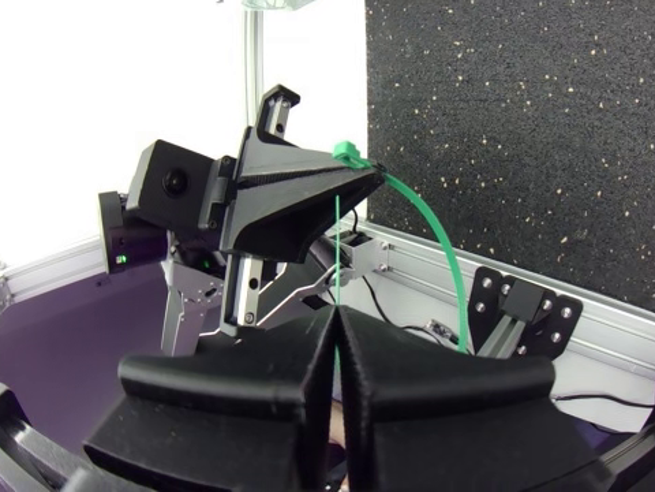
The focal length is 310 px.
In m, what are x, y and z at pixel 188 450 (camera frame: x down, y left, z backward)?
(0.027, 0.019, -0.032)

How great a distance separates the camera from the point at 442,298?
17.49 inches

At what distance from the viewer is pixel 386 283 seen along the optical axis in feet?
1.88

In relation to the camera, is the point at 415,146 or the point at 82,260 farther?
the point at 82,260

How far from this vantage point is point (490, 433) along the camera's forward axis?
0.03 meters

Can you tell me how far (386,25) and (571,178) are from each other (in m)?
0.35

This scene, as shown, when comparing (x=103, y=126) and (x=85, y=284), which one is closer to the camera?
(x=103, y=126)

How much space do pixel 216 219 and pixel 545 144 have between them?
35.5 cm

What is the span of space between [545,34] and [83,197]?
0.85 m

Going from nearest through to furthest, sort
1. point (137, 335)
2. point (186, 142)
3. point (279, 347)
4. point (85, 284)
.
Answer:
point (279, 347)
point (186, 142)
point (137, 335)
point (85, 284)

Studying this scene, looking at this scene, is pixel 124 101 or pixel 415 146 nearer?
pixel 415 146

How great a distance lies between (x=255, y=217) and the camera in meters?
0.15

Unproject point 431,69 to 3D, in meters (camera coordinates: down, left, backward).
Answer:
(-0.244, -0.143, -0.361)

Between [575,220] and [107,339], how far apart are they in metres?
2.42

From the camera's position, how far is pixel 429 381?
0.133 feet

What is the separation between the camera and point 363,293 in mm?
631

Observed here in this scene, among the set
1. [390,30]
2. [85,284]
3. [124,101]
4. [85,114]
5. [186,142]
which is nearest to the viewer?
[390,30]

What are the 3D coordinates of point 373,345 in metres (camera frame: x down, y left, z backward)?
(0.023, -0.010, -0.068)

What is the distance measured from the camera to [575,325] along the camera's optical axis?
283 mm

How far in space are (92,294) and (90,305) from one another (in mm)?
194

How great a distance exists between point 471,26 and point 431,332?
0.48m

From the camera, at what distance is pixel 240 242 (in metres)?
0.16

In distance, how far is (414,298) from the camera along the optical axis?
532 mm
